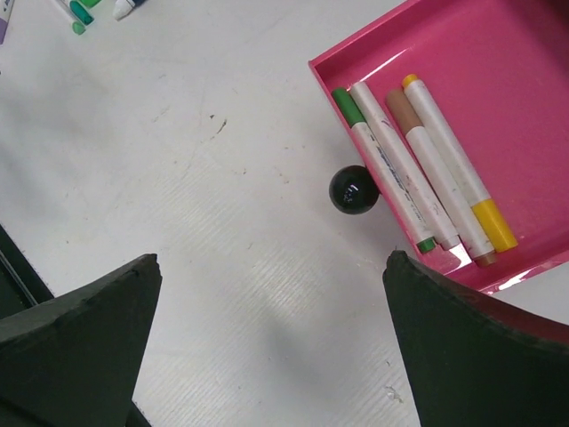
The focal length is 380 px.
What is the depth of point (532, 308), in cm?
31.8
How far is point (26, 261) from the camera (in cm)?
37.9
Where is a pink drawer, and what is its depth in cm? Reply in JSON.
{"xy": [534, 75], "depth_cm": 23.1}
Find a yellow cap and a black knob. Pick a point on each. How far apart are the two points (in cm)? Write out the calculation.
Yellow cap: pixel (485, 209), depth ≈ 22.0 cm
Black knob: pixel (354, 191), depth ≈ 22.8 cm
Offset across the image ≈ 7.5 cm
Depth offset = 22.8 - 22.0 = 0.8 cm
Straight-line distance = √(offset across the image² + depth offset²) = √(7.5² + 0.8²) = 7.5 cm
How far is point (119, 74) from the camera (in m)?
0.42
